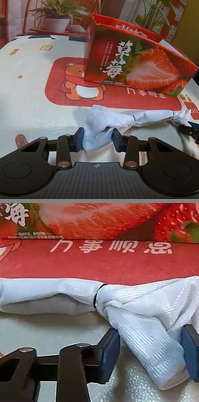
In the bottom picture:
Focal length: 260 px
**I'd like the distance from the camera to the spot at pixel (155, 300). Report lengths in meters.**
0.145 m

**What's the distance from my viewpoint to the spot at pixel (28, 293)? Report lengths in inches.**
7.7 in

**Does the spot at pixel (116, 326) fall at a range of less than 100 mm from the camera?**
no

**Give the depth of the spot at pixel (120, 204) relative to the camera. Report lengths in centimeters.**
22.7 cm

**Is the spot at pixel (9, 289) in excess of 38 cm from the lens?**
no

